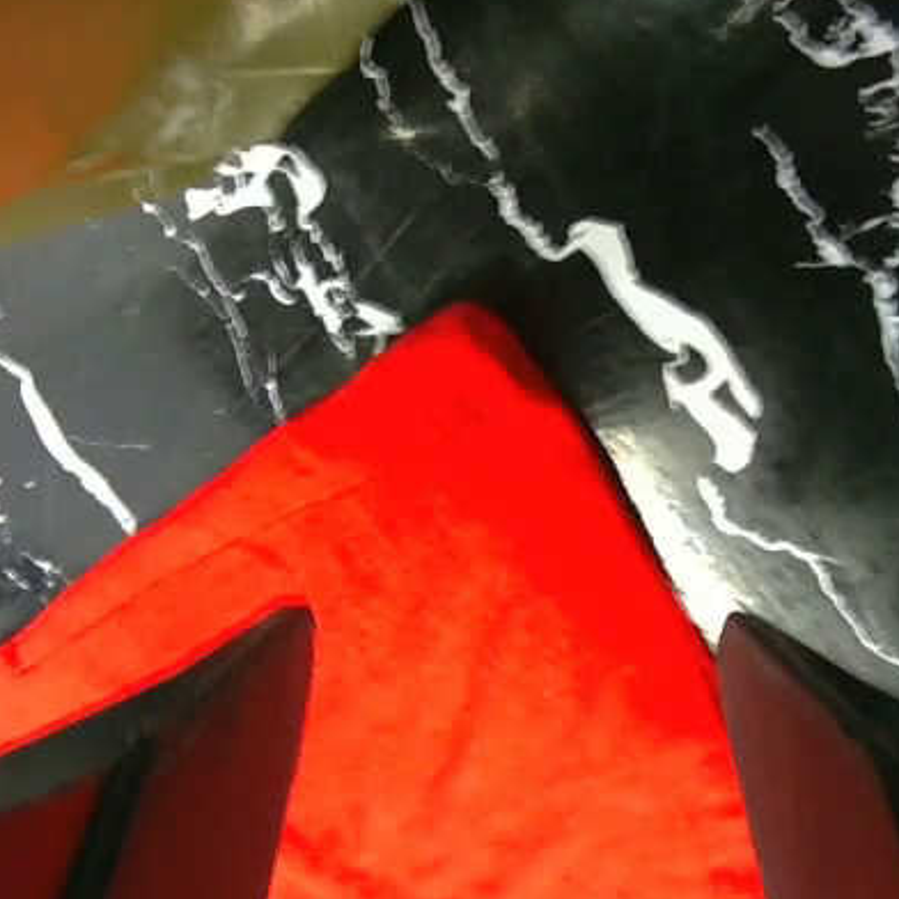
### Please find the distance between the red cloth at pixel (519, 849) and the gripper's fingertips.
around 10.8 cm

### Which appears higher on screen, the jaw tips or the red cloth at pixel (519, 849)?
the jaw tips

